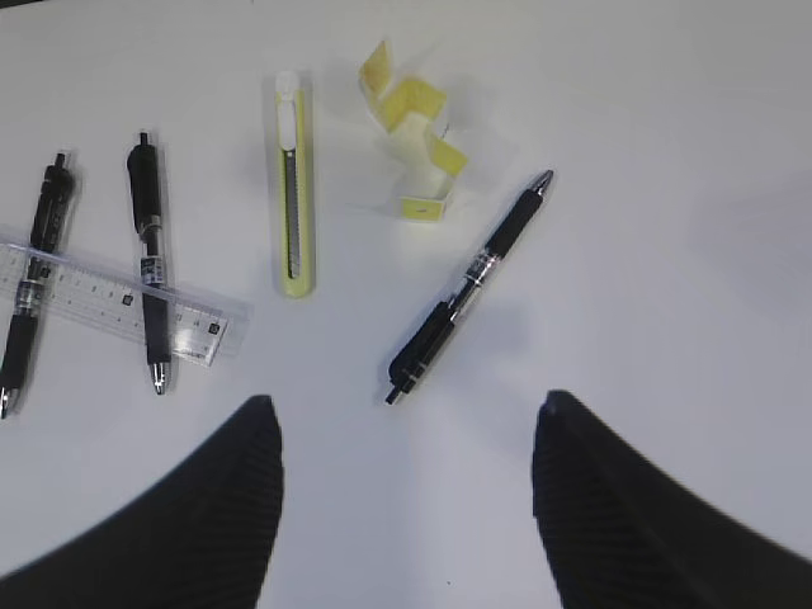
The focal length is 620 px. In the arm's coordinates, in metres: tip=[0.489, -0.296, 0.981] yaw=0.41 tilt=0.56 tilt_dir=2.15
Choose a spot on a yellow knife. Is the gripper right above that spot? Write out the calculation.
Yellow knife: at (294, 184)
Spot straight below the gripper: (436, 379)
Offset right in the picture ≈ -0.075 m
Offset up in the picture ≈ 0.105 m
Picture right, in the arm's axes = (cos(yaw), sin(yaw)) = (cos(0.41), sin(0.41)) = (0.917, 0.399)
Picture up, in the arm's axes = (-sin(yaw), cos(yaw)) = (-0.399, 0.917)
Move = offset right · picture right + offset up · picture up = -0.075 · (0.917, 0.399) + 0.105 · (-0.399, 0.917) = (-0.111, 0.066) m
New position = tip + move = (0.489, -0.296) + (-0.111, 0.066) = (0.378, -0.230) m
Length of the move = √((-0.111)² + 0.066²) = 0.129 m
Lined up (within 0.02 m)? 0.129 ≥ 0.02, so no
